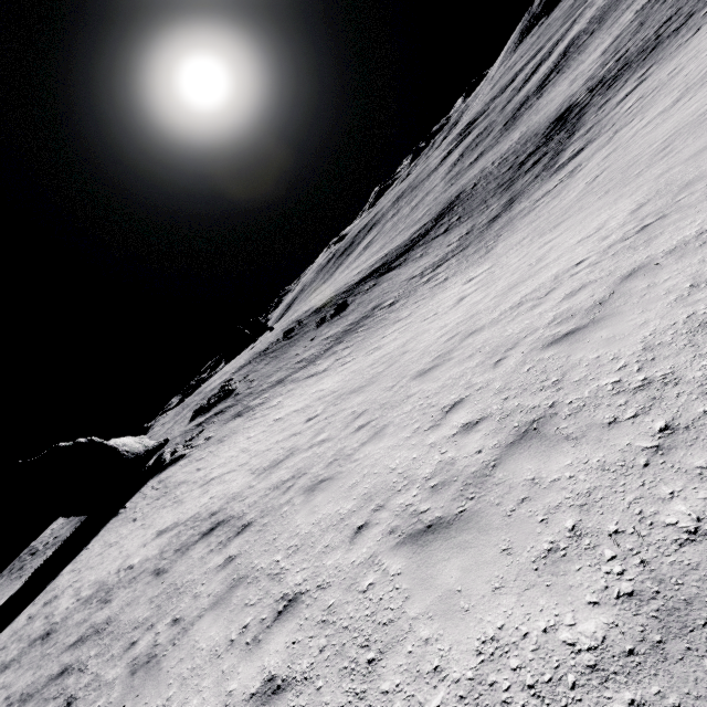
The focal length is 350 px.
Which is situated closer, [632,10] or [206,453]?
[206,453]

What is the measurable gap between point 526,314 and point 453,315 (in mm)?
5844

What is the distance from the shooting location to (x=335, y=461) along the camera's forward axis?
8.48 metres

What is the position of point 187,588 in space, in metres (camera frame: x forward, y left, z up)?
(7.70, 3.62, -5.11)

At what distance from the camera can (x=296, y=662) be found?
12.9ft

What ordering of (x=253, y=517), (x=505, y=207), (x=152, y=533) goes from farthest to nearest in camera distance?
(x=505, y=207), (x=152, y=533), (x=253, y=517)

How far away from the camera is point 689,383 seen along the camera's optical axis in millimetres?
3598

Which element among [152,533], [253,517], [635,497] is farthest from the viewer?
[152,533]

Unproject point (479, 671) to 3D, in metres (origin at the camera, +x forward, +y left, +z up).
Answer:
(2.67, -0.96, -2.40)

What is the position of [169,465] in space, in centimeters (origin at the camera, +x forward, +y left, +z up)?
(2336, 1215, -741)

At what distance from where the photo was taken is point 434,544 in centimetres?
406

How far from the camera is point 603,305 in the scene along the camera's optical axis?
20.4ft

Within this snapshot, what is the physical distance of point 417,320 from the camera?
60.4 feet

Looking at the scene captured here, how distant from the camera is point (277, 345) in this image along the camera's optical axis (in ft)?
139

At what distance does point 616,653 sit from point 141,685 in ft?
23.1

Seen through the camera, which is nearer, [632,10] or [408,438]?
[408,438]

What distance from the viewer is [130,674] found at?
6.20 meters

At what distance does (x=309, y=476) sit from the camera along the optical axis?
8.70 m

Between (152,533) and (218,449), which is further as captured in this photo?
(218,449)

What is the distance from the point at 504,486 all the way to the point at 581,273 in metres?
6.41

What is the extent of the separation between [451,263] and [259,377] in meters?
20.0

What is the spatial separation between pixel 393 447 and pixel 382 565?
275 centimetres

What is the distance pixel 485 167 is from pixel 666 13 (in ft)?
59.8
